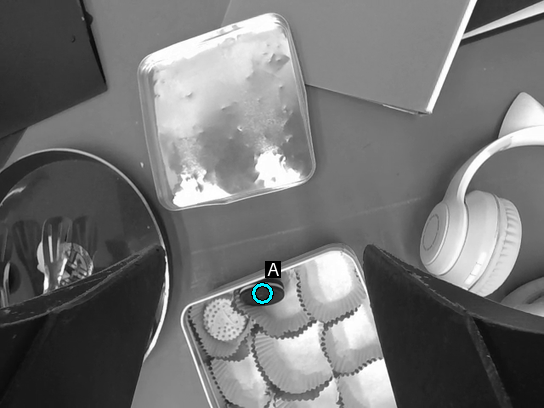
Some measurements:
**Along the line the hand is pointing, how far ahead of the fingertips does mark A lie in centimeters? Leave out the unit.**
6.6

